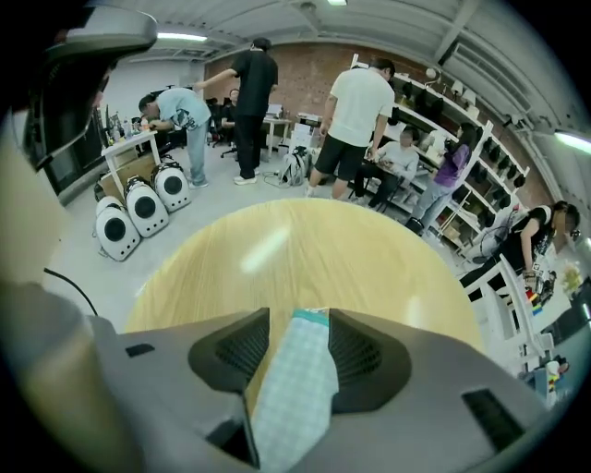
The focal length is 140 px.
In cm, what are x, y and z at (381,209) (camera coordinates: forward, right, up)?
(190.7, 127.3, 47.8)

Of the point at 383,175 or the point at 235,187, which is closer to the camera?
the point at 383,175

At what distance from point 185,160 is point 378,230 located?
3.511 meters

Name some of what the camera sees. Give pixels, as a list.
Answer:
- pouch (295, 370)

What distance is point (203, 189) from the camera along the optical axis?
1515 mm

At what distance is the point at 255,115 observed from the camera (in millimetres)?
1174

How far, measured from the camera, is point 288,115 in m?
2.427

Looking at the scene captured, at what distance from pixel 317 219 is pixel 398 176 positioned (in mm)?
1768

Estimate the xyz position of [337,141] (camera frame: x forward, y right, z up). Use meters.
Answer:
(1.062, 0.350, 0.880)

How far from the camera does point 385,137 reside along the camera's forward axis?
1576mm

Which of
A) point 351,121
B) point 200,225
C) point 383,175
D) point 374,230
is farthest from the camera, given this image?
point 383,175

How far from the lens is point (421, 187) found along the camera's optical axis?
5.262 ft

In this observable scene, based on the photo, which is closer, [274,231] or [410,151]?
[274,231]

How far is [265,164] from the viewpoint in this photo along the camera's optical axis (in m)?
2.318

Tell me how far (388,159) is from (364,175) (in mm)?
420

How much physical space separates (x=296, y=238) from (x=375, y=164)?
196.7cm

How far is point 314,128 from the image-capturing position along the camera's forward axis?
81.48 inches

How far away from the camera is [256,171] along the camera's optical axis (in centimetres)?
203.9
